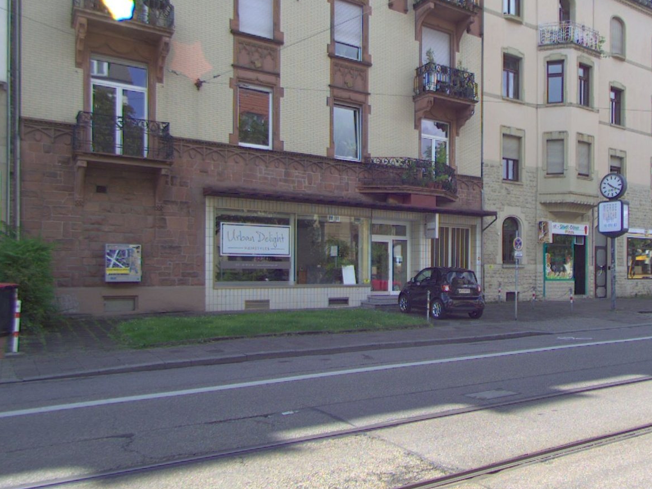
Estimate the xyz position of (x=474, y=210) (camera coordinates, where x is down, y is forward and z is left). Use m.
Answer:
(-1.34, 21.89, -5.98)

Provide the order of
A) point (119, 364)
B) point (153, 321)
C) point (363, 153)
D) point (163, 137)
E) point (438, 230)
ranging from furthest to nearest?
point (438, 230) > point (363, 153) > point (163, 137) > point (153, 321) > point (119, 364)

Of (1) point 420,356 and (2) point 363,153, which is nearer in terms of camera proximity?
(1) point 420,356

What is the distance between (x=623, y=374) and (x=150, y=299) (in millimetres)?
13032

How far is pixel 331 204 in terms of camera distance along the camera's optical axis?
19.5 metres

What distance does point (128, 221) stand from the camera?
1643 cm

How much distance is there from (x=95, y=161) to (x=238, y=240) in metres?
4.53

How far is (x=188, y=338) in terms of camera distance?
11257mm

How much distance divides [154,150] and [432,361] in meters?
11.3

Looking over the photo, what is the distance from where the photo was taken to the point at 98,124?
841 inches

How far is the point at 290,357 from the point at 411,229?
12752 millimetres

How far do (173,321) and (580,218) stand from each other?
20.9 m

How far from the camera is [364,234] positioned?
2032 cm

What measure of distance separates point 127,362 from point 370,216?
42.9 ft

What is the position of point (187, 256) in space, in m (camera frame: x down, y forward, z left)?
(0.37, 17.16, 4.14)

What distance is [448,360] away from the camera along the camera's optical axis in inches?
350

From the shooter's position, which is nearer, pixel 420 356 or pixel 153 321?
pixel 420 356

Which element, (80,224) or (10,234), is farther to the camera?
(80,224)

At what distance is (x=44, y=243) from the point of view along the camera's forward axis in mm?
13730

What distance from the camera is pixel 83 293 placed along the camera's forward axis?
51.8 feet

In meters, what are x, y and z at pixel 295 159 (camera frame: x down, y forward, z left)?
(-2.74, 18.90, 1.00)

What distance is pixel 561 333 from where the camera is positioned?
12973 mm

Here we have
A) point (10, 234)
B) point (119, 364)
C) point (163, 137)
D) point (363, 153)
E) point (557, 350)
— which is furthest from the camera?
point (363, 153)
